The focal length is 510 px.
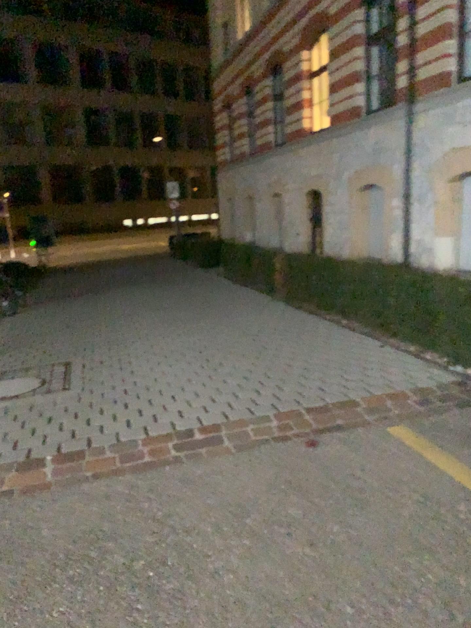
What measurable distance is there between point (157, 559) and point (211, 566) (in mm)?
263

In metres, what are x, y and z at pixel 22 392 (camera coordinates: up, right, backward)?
(-0.79, -1.96, -4.73)

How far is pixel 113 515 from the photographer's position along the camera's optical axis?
274cm

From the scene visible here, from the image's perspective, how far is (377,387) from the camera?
4.16m

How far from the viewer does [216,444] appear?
3.50m

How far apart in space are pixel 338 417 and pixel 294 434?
40 cm

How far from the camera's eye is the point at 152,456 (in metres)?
3.38

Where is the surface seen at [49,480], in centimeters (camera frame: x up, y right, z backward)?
(-107, -114, -317)

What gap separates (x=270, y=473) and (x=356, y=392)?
4.43 feet

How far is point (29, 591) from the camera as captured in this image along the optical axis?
221 centimetres

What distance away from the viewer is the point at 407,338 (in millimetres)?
4988

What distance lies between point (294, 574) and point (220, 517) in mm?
551

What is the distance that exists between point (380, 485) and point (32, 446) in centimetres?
239

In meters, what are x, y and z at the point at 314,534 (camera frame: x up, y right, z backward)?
(-1.08, 0.38, -2.43)

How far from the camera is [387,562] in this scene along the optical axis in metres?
2.21

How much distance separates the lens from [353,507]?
262cm

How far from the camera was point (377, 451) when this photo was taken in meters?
3.20
